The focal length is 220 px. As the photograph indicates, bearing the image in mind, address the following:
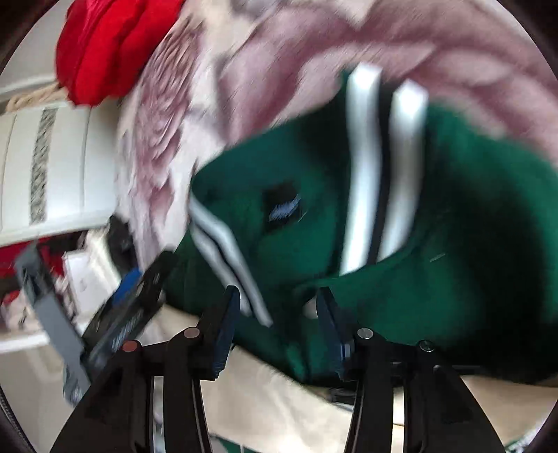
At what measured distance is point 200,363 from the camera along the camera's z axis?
6.6cm

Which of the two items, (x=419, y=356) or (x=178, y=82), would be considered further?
(x=178, y=82)

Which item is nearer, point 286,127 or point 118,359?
point 118,359

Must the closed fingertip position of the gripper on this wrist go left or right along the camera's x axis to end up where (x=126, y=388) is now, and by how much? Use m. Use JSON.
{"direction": "left", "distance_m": 0.052}

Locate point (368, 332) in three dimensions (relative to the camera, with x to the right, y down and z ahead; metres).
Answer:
(0.038, 0.040, 0.077)

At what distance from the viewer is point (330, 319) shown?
9.0 centimetres

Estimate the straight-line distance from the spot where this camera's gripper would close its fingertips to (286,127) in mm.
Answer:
119

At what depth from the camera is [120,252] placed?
579 mm

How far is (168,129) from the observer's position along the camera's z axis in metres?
0.320

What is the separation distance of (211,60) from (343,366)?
35.7cm

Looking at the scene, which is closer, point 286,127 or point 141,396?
point 141,396

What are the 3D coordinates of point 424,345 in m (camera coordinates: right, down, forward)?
(0.059, 0.044, 0.063)

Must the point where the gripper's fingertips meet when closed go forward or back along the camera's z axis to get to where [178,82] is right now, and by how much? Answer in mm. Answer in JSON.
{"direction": "forward", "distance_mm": 154}

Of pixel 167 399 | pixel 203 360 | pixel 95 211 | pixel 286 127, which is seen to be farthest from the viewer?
pixel 95 211

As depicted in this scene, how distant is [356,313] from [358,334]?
2.58 inches

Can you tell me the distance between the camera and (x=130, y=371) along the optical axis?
2.07 inches

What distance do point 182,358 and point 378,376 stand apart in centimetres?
6.8

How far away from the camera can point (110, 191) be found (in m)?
0.941

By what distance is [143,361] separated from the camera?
63mm

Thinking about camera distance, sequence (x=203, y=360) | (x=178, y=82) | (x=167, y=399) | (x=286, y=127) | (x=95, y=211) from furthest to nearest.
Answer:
(x=95, y=211) → (x=178, y=82) → (x=286, y=127) → (x=203, y=360) → (x=167, y=399)

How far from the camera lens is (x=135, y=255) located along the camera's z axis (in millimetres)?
601

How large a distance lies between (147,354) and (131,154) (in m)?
0.678

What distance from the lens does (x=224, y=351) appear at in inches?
3.15

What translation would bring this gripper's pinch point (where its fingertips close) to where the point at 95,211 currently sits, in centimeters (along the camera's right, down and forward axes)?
(-102.3, -17.9, 74.8)

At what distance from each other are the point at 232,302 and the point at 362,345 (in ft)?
0.218

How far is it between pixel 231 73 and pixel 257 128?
3.90 inches

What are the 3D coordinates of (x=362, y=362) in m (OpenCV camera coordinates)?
(0.031, 0.045, 0.064)
